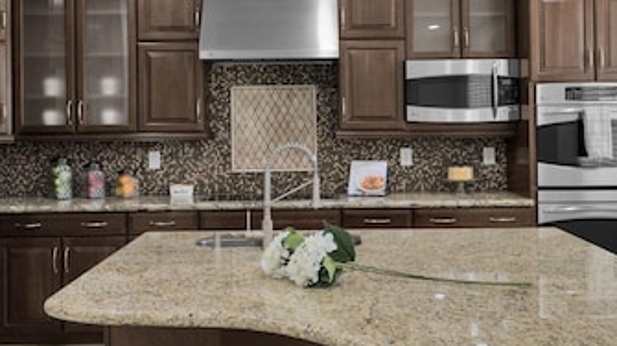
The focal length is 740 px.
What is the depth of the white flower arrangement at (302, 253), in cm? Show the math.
Edge pixels: (260, 261), (356, 255)
Real size ≈ 28.4 cm
Size in the image = √((356 - 260)² + (261 - 255)²) = 96 px
Distance from the camera = focal length × real size / size in the image = 740 × 28.4 / 96 = 218.9 cm
